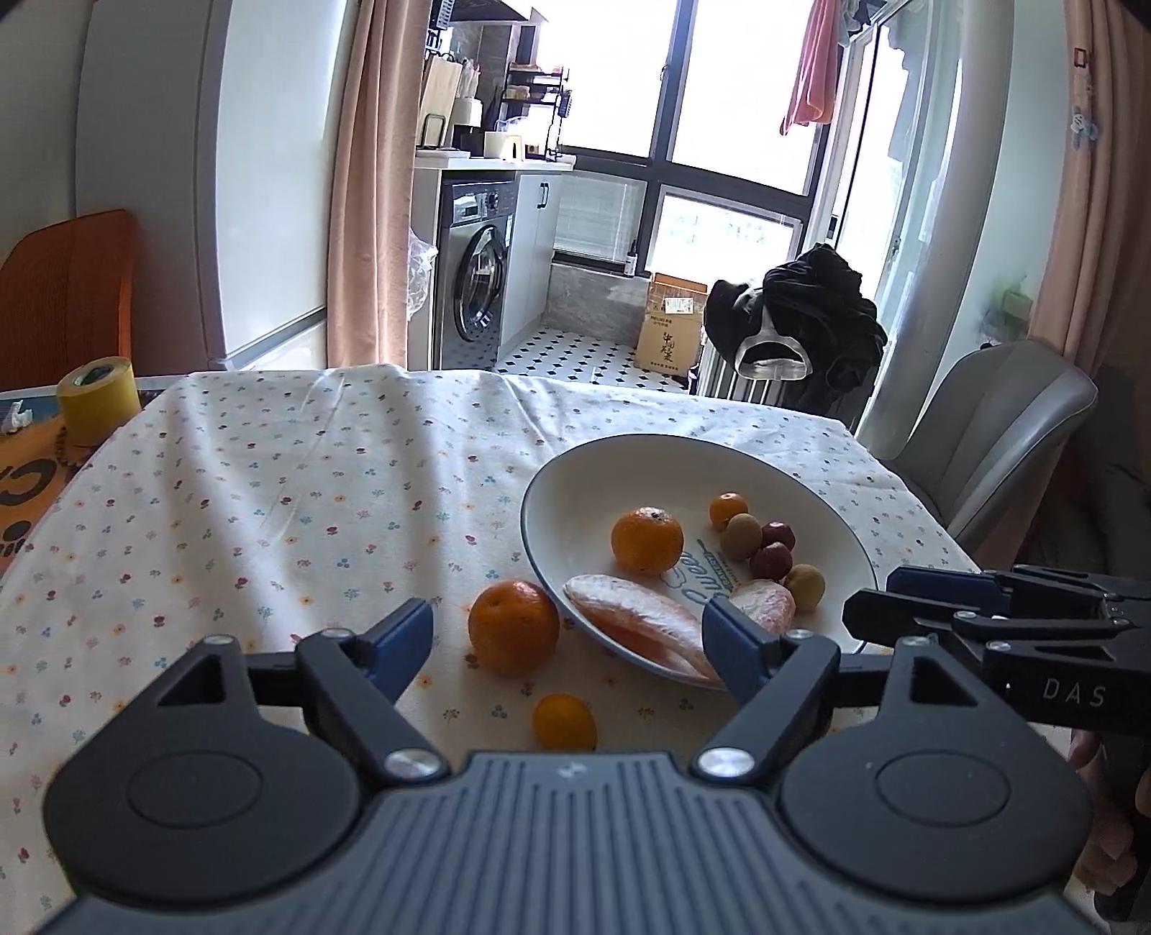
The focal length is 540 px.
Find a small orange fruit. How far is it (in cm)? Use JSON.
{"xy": [513, 621], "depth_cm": 22.2}
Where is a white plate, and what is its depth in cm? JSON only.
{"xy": [573, 504], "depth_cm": 31.4}
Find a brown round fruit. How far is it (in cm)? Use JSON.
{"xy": [773, 559], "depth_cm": 29.0}
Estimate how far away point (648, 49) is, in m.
2.048
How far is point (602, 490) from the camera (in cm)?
33.3
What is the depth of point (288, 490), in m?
0.315
